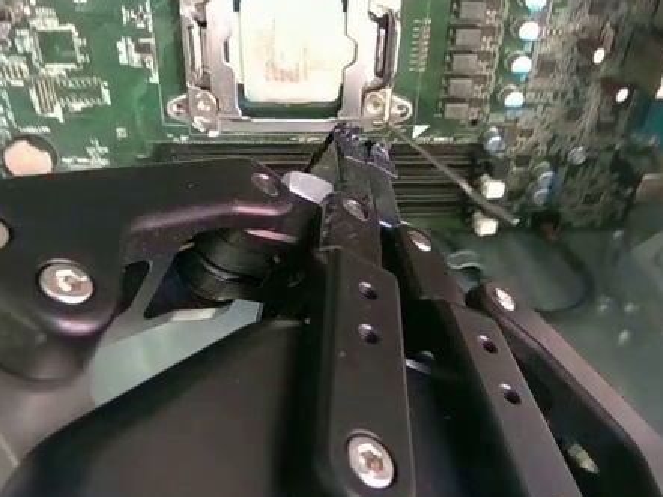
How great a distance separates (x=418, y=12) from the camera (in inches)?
8.88

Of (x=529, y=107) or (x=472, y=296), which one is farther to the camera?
(x=529, y=107)

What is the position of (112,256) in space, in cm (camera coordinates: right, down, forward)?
(-2.8, 0.1, 7.6)

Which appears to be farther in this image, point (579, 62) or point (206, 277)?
point (579, 62)

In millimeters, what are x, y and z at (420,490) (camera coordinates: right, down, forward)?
(10, 28, 72)

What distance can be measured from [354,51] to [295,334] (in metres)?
0.167

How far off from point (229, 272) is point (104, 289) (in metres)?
0.038

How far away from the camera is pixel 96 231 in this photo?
78 mm

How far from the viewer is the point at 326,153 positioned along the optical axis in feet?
0.508

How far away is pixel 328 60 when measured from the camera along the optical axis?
0.228 meters

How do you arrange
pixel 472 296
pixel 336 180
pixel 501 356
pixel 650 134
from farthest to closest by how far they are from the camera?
pixel 650 134 → pixel 336 180 → pixel 472 296 → pixel 501 356

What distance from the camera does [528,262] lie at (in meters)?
0.276

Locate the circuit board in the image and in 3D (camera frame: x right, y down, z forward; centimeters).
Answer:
(27,41), at (-11.9, -8.1, 22.3)

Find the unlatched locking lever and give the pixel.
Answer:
[468, 189]

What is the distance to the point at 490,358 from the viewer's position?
9.2cm

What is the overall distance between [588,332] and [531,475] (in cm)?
18.8

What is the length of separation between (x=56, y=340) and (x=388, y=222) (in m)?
0.080

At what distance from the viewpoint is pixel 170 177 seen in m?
0.097

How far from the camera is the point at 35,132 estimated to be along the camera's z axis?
9.70 inches
